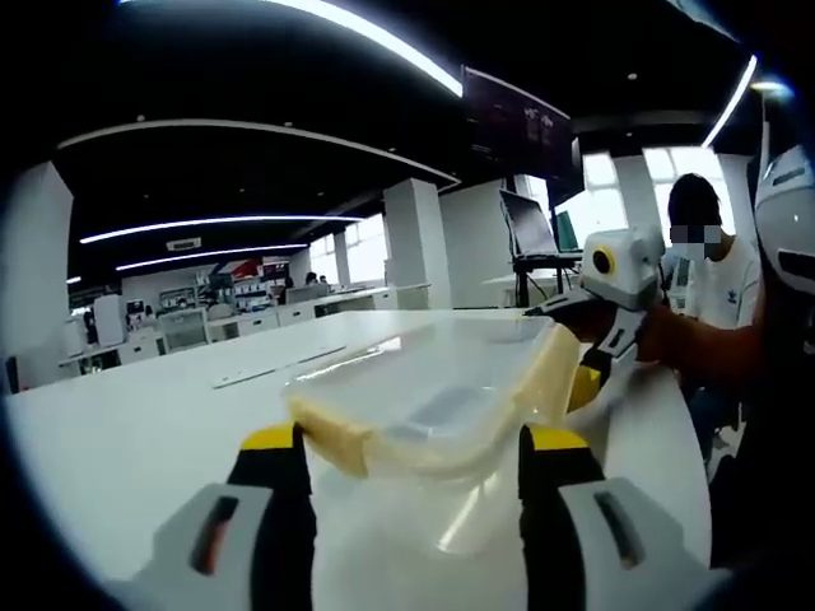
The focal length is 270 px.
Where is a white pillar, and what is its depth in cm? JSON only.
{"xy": [411, 203], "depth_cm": 436.8}
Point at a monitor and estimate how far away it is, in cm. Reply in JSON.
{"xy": [530, 229], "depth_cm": 87.7}
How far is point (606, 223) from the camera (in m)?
3.46
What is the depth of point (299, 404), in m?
0.12
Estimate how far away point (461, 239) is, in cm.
511.6
